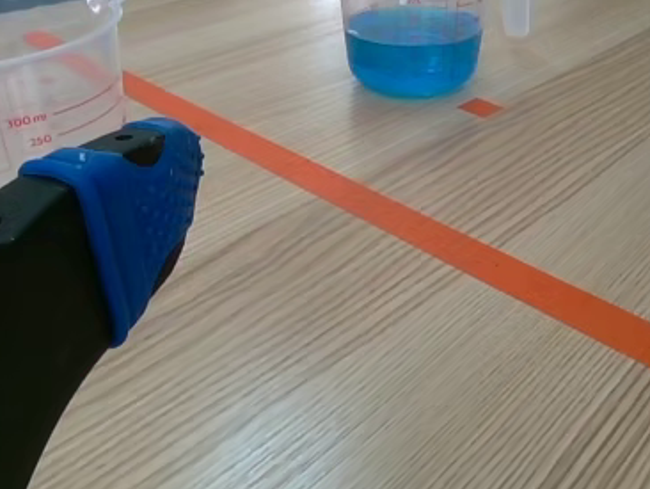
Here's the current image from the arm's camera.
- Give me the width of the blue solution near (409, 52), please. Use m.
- 0.049 m
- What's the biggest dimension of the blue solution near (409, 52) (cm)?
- 7.3 cm
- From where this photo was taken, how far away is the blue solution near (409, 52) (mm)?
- 376 mm
